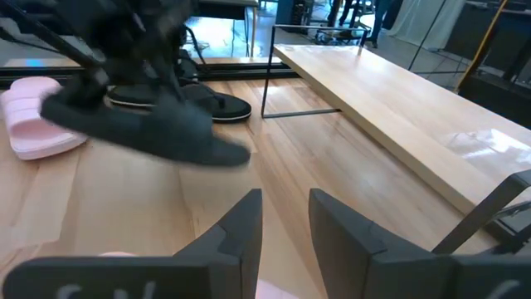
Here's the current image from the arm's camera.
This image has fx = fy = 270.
Prompt: How far should the end effector advance along its axis to be level with the pale pink slide at column 39, row 139?
Response: 27.6 cm or so.

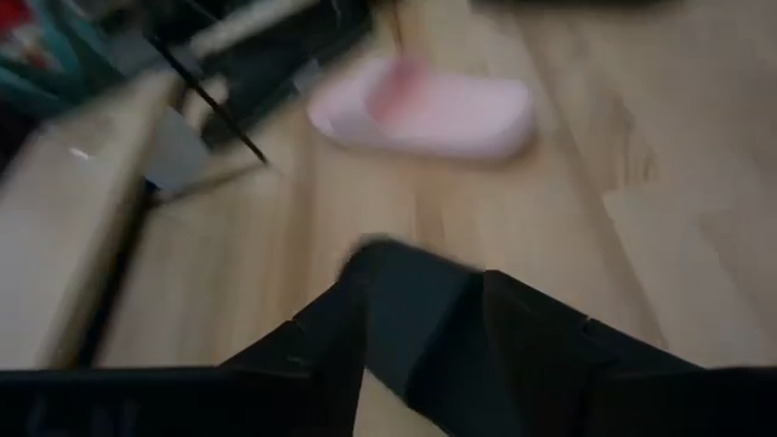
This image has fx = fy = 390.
Prompt: How far should the end effector advance along its axis to be level with the pale pink slide at column 401, row 107?
Response: 30.9 cm or so.

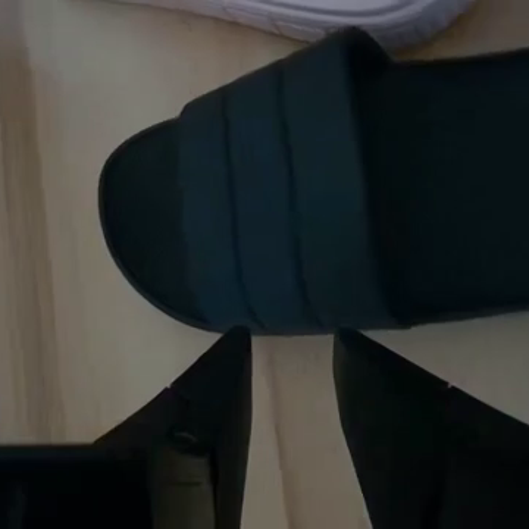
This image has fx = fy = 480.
Prompt: How far should the end effector advance along its axis to be level with the flip-flop at column 365, row 193?
Response: 3.0 cm or so.

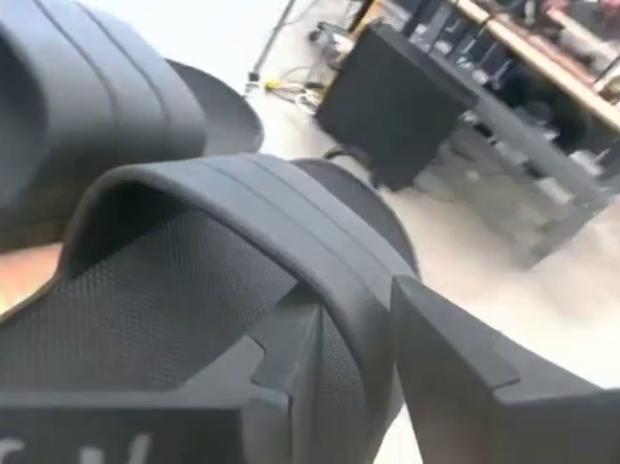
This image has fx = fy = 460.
Prompt: How far should the end effector advance along its axis to be level with the black slide at column 206, row 312?
Response: 3.7 cm or so.

